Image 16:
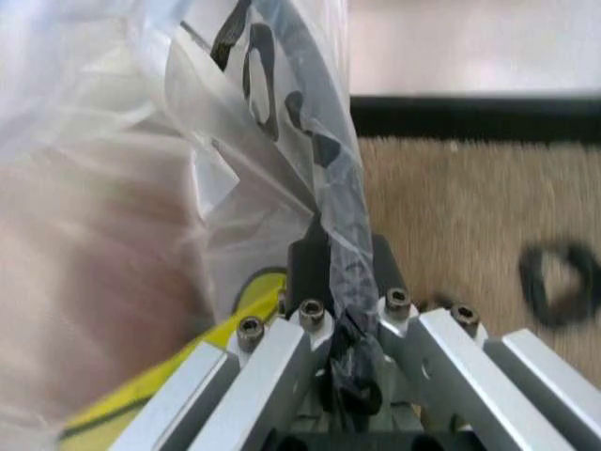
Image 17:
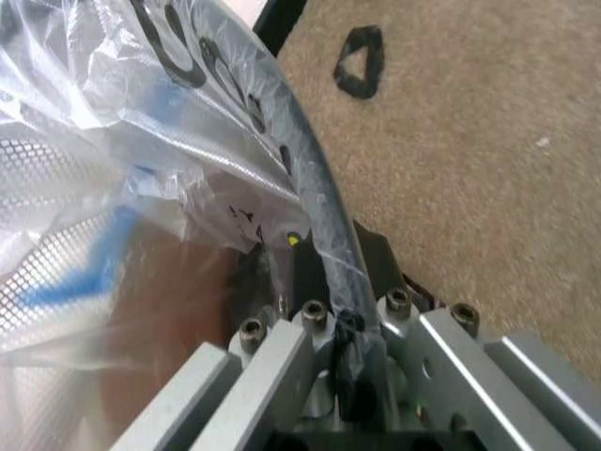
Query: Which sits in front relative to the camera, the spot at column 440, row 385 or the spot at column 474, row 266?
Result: the spot at column 440, row 385
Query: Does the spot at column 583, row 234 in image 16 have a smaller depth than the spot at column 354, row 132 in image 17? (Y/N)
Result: Y
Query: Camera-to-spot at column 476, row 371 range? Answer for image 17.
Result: around 66 mm
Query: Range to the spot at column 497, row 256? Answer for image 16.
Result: around 272 mm
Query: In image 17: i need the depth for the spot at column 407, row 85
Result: around 330 mm
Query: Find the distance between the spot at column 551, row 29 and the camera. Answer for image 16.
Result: around 244 mm
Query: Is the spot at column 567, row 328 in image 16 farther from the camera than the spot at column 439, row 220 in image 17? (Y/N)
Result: N
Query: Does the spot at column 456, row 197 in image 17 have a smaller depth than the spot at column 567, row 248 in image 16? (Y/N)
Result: N
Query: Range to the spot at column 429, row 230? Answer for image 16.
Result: around 301 mm
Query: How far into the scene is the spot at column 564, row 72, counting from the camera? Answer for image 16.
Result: around 258 mm
